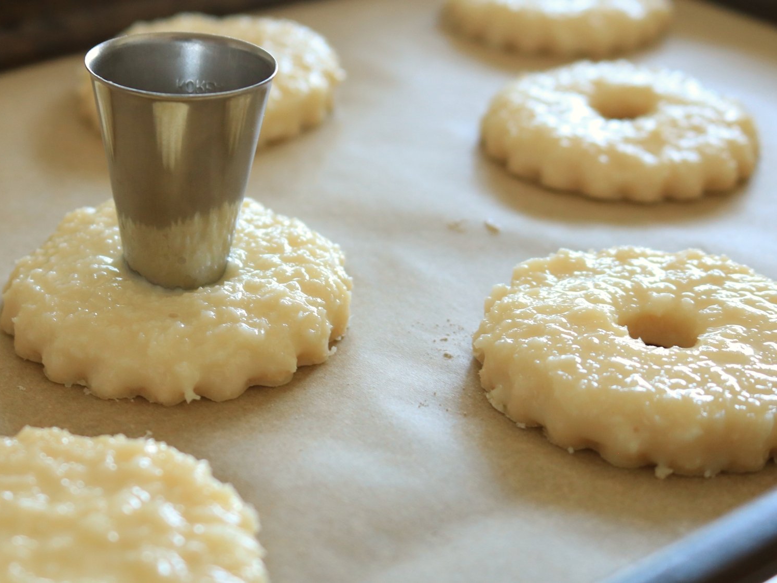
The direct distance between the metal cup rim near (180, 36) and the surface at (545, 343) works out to 0.10 metres.
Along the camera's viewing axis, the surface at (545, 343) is 0.28 metres out.
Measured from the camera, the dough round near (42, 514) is 0.24 metres away.
